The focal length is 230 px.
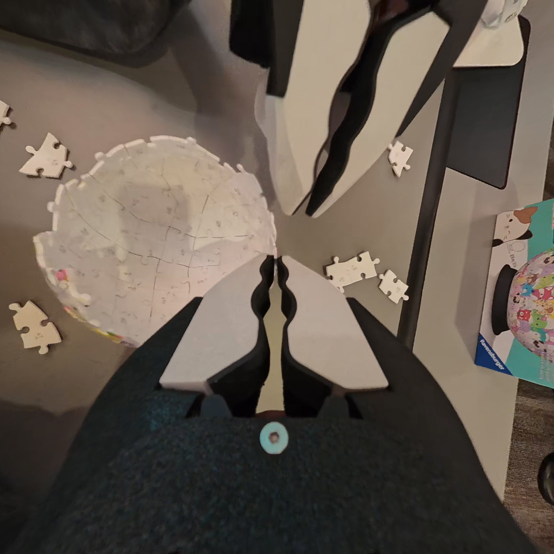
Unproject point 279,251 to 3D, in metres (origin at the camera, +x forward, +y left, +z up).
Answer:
(0.237, -0.002, 0.026)

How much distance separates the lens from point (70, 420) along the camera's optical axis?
19.1 cm

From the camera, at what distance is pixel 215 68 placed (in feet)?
0.77

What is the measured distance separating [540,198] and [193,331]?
1.528 feet

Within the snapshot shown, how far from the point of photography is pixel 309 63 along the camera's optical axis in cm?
8.5

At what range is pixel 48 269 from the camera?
0.12 metres

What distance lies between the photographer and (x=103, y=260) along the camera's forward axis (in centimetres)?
16.0

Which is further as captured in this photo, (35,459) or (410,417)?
(35,459)

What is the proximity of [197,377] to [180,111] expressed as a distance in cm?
25.6

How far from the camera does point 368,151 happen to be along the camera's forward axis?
11.6 cm

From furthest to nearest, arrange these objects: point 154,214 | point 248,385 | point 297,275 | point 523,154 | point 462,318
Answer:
point 523,154
point 462,318
point 154,214
point 297,275
point 248,385

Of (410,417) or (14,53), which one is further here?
(14,53)

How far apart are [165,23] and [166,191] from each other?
0.526ft

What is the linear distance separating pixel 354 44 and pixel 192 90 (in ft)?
0.67

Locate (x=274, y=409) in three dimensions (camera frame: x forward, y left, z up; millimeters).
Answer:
(227, 2, -129)

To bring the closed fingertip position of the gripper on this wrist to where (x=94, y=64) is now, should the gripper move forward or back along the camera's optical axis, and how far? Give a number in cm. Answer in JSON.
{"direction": "forward", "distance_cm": 6.7}

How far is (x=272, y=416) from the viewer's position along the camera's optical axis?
223 mm

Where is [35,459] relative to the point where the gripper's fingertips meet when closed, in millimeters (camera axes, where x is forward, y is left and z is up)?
(42, 192, -155)

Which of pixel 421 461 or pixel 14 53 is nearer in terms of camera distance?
pixel 421 461

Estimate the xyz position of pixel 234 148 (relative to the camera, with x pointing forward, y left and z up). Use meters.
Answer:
(0.233, 0.043, 0.129)

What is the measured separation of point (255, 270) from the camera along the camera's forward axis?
0.361ft

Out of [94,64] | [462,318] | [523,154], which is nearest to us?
[94,64]

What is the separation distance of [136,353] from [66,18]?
279 millimetres

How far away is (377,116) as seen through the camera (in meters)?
0.11

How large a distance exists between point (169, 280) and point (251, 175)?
11.2cm

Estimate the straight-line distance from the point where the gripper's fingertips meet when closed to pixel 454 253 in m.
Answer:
0.26

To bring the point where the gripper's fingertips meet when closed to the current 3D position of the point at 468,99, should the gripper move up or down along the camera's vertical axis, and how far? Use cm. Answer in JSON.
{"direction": "up", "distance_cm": 21.7}
